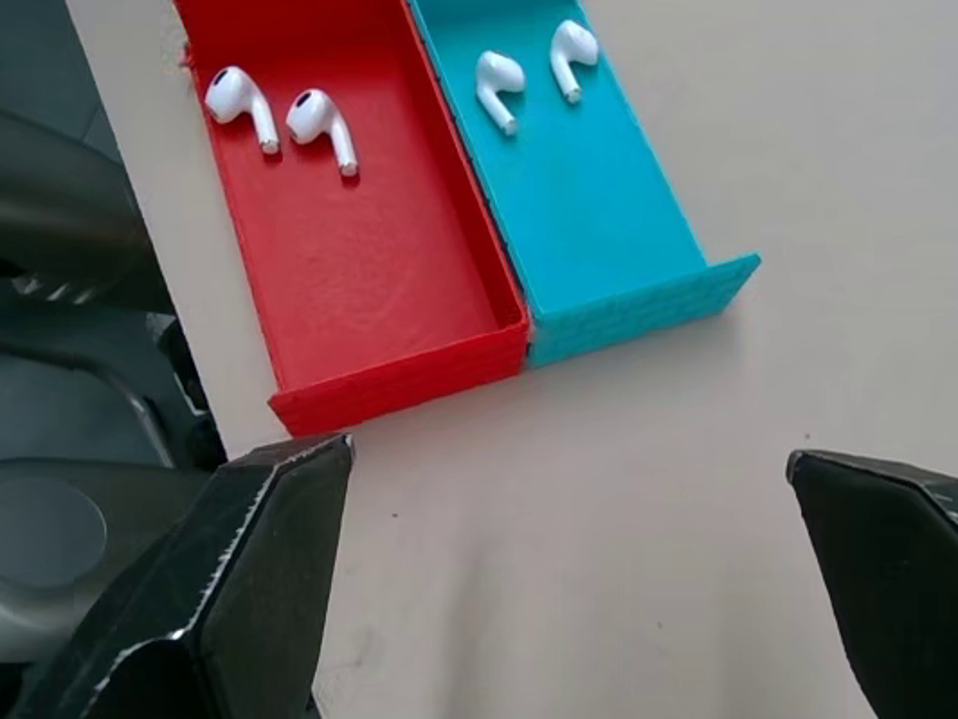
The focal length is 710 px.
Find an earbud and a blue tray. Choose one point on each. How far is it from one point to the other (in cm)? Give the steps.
Earbud: pixel (573, 45), depth ≈ 25.9 cm
Blue tray: pixel (613, 267), depth ≈ 23.8 cm
Difference in the image plane ≈ 8.7 cm
Depth difference = 25.9 - 23.8 = 2.1 cm
Distance = √(difference in the image plane² + depth difference²) = √(8.7² + 2.1²) = 8.9 cm
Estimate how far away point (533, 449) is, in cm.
21.8
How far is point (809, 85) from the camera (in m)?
0.279
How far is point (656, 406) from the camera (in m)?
0.226
